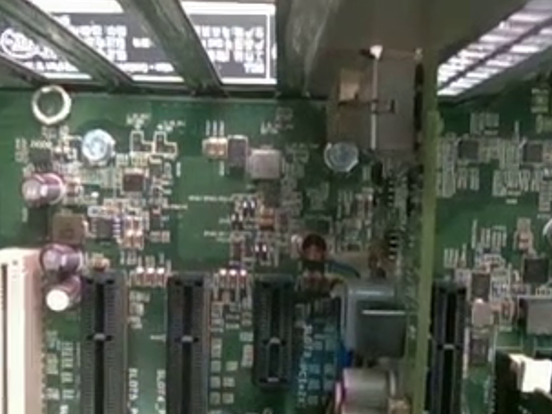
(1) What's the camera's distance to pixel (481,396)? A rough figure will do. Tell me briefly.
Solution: Somewhere near 175 mm.
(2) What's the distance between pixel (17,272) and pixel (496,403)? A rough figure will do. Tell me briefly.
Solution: About 119 mm, straight-line.
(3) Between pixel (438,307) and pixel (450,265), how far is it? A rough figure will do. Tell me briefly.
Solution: Estimated: 14 mm.
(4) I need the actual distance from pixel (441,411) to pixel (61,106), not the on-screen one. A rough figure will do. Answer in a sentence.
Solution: The distance is about 115 mm.
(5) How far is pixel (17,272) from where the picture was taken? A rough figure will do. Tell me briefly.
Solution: Roughly 162 mm from the viewpoint.
